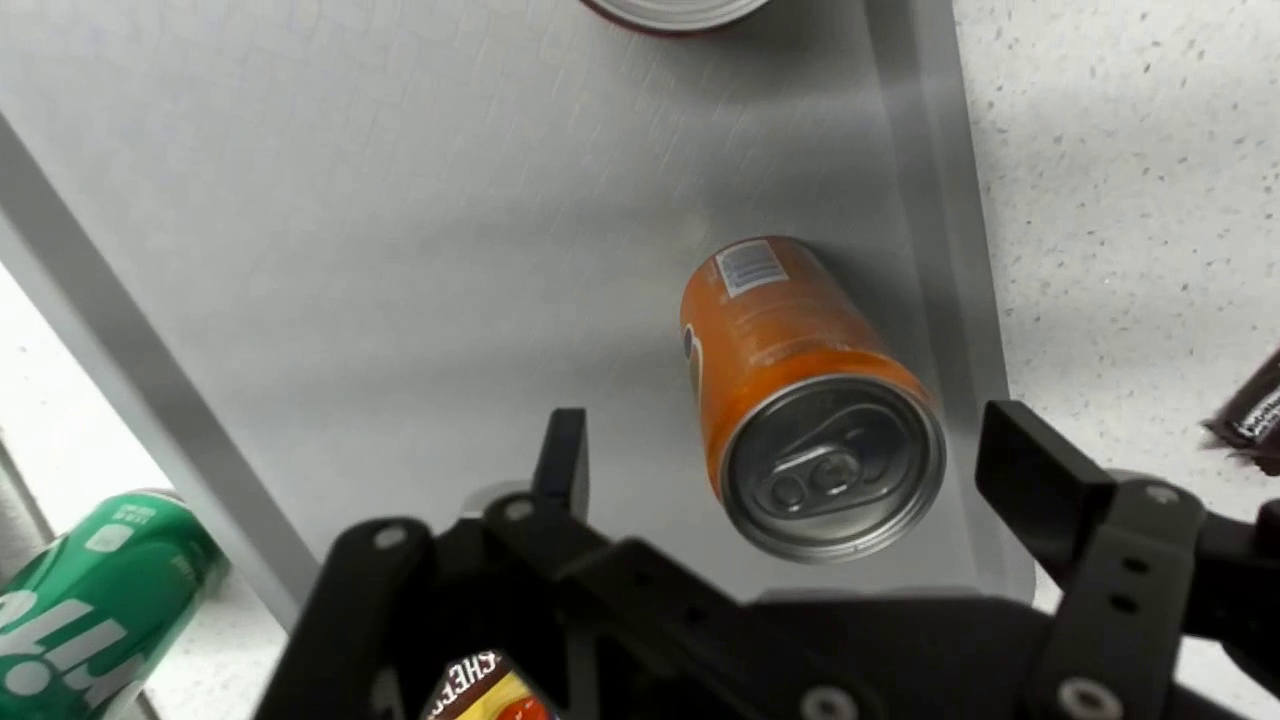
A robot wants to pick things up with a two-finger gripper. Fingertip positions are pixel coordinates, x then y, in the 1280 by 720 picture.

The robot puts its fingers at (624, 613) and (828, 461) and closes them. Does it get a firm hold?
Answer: No

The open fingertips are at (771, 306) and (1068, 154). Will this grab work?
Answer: No

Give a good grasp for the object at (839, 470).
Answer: [[671, 461], [938, 345]]

